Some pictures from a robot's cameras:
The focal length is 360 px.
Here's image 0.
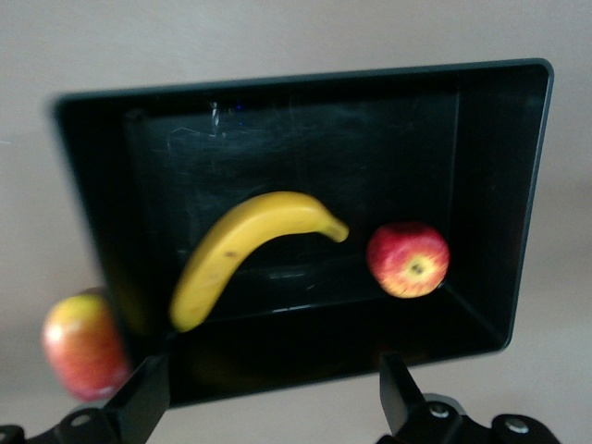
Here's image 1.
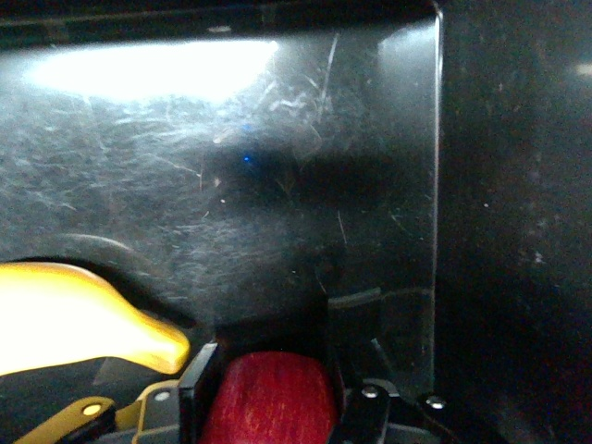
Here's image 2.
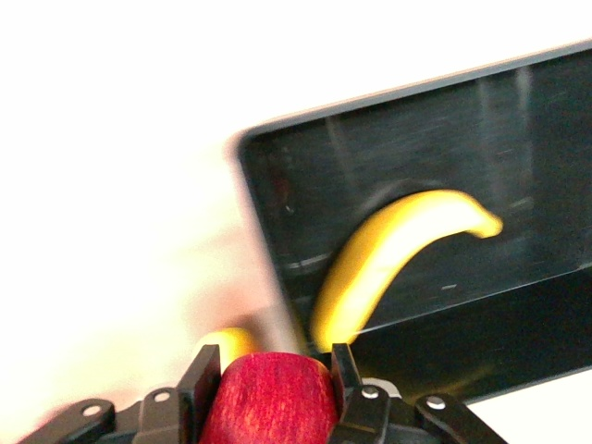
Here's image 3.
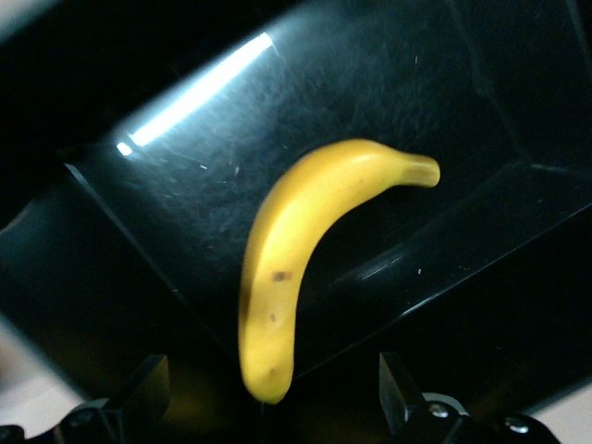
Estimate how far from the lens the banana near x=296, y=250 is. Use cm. 19.3 centimetres
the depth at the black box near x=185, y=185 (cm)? 21.9 centimetres
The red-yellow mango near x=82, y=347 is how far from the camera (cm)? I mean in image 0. 31.1 centimetres
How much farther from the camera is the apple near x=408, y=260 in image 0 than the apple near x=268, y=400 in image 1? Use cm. 19.1 centimetres
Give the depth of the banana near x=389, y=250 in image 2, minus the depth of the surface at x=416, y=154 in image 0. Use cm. -6.7 centimetres
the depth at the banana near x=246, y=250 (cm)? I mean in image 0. 31.3 centimetres
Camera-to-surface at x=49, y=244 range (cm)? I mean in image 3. 16.5 centimetres
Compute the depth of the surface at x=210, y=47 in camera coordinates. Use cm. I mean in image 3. 19.7 centimetres
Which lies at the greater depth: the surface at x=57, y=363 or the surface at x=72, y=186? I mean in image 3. the surface at x=72, y=186
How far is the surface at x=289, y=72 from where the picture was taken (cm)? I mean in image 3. 20.5 centimetres
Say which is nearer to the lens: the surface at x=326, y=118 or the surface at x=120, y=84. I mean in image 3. the surface at x=120, y=84
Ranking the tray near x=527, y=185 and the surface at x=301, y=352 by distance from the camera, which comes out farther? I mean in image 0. the surface at x=301, y=352
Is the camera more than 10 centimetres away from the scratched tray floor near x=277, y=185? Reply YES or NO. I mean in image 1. YES
